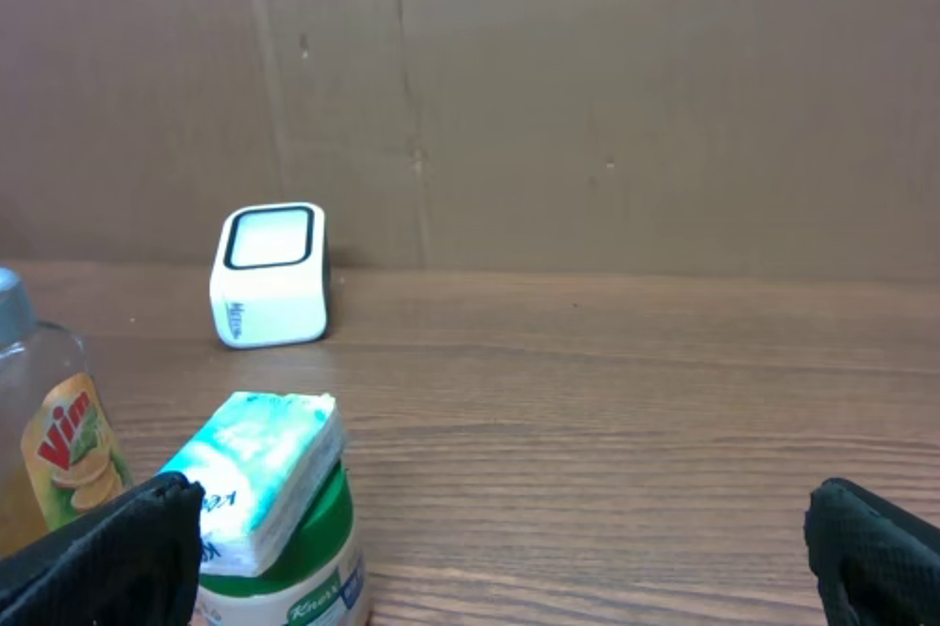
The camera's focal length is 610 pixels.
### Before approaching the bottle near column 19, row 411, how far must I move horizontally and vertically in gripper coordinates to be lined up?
Left: 20.9 cm and down: 8.1 cm.

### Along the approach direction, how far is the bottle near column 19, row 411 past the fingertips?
13.3 cm.

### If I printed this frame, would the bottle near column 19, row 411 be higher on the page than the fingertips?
Yes.

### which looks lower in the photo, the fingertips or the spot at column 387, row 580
The spot at column 387, row 580.

